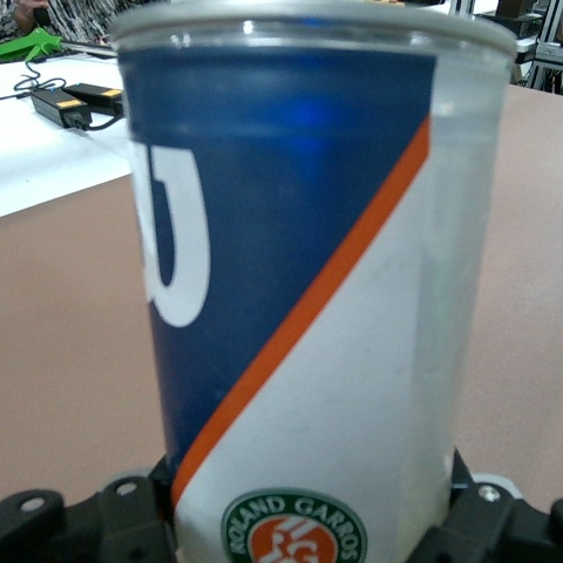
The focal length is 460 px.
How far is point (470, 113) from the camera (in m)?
0.076
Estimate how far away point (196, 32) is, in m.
0.067
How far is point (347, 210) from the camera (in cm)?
7.3
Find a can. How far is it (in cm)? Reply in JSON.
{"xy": [313, 137], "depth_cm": 6.9}
